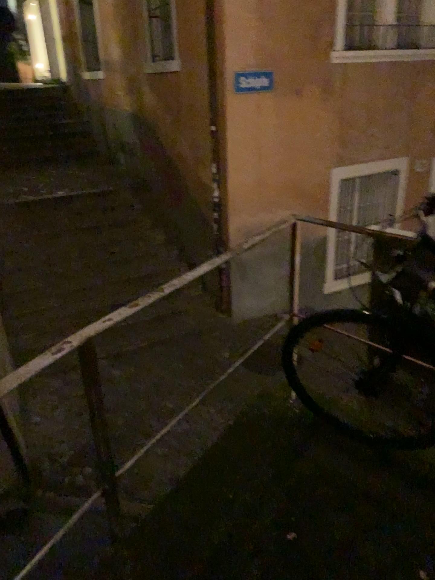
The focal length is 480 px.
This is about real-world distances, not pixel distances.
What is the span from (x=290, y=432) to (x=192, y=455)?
193cm

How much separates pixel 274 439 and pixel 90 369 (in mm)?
1162

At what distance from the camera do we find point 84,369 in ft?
3.74

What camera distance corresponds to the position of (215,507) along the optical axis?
5.66 ft

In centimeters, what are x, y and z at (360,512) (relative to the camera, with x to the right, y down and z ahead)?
(50, 80, 168)

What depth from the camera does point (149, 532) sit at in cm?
166

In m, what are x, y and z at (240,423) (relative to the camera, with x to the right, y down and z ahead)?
(0.10, 0.62, 2.12)

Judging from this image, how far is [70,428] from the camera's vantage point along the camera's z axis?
14.3ft

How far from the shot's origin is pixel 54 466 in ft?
12.6

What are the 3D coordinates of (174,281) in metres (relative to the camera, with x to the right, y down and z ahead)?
(-0.12, -0.01, 1.35)

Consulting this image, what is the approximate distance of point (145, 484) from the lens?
11.6 ft

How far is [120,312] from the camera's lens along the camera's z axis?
1.17 metres

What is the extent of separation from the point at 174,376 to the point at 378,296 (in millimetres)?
3547

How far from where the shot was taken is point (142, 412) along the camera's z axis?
4492 mm

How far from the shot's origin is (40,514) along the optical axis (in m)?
3.12
